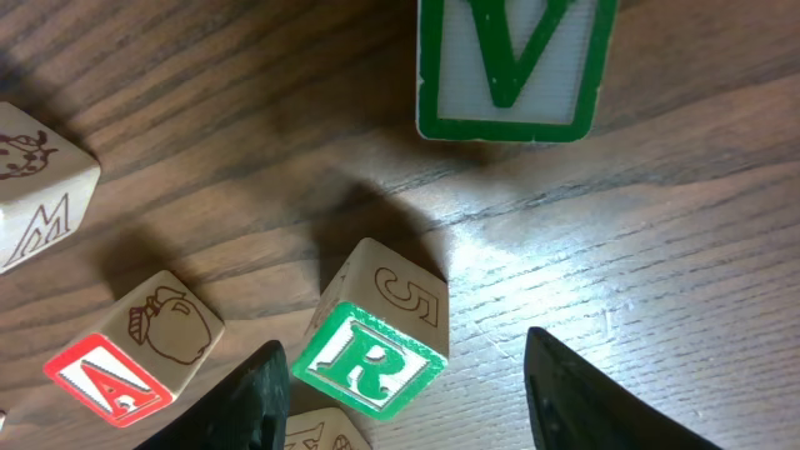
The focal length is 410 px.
> With fake shallow focus locked on the nearest part of the scene, which of the block near (126, 368) or the green-faced cube near (513, 54) would look crisper? Answer in JSON.
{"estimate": "the green-faced cube"}
> If the block near (126, 368) were turned to face the green-faced cube near (513, 54), would it be facing to the left or right in the photo? Answer in JSON.
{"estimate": "right"}
> If a text caption were centered exactly between the block near (126, 368) and the green-faced cube near (513, 54), on which side of the caption would the block near (126, 368) be: left or right? Answer in JSON.
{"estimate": "left"}
